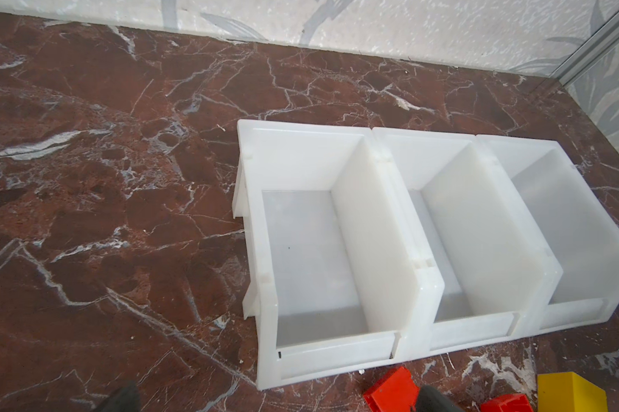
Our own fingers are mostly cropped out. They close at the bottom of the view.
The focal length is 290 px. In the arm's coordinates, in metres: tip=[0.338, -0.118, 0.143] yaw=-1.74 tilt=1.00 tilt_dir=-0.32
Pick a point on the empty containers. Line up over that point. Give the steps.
Empty containers: pixel (378, 233)
Where the gripper would land: (231, 409)
Gap right in the picture ≈ 0.107 m
Gap up in the picture ≈ 0.118 m
Picture right, in the arm's axes = (cos(yaw), sin(yaw)) = (cos(-1.74), sin(-1.74)) = (-0.168, -0.986)
Picture up, in the arm's axes = (-sin(yaw), cos(yaw)) = (0.986, -0.168)
Move = gap right * picture right + gap up * picture up = 0.107 * (-0.168, -0.986) + 0.118 * (0.986, -0.168) = (0.098, -0.125) m
New position = tip + move = (0.338, -0.118) + (0.098, -0.125) = (0.436, -0.243) m
Length of the move = sqrt(0.098^2 + (-0.125)^2) = 0.159 m
Lined up before moving (within 0.02 m)? 0.159 >= 0.02, so no
